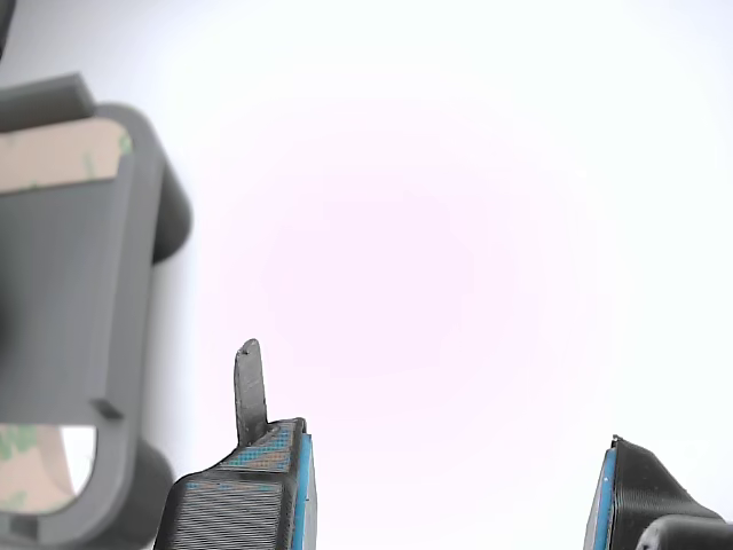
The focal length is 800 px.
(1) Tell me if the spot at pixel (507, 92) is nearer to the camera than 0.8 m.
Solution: yes
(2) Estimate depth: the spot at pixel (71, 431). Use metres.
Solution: It's 0.24 m away.
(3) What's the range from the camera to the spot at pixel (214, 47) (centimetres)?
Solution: Roughly 37 cm from the viewpoint.
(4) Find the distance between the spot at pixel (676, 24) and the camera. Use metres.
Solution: Its depth is about 0.35 m.
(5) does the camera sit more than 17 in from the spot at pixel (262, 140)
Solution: no
